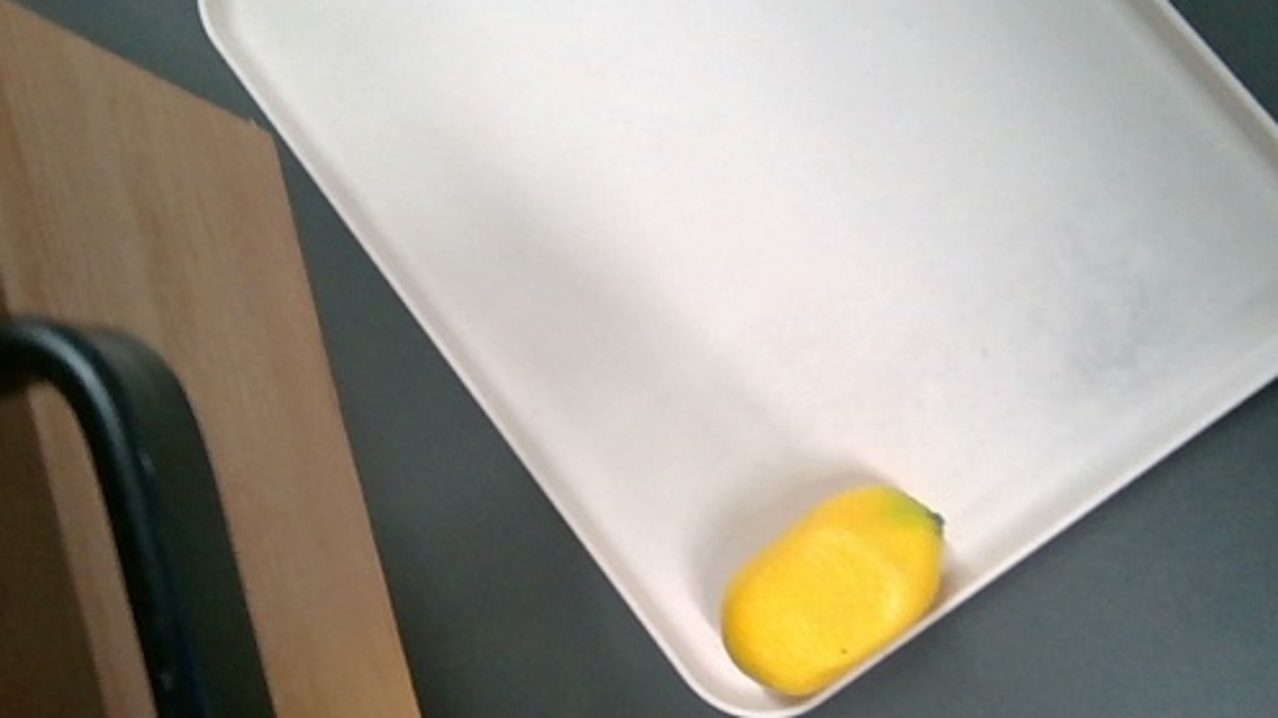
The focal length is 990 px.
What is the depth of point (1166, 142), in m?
0.33
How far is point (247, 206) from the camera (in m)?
0.24
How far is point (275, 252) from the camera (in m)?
0.24
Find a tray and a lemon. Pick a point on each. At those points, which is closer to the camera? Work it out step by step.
Tray: at (791, 167), depth ≈ 35.3 cm
Lemon: at (848, 578), depth ≈ 31.2 cm
Compare the depths: 31.2 < 35.3
Closer: lemon
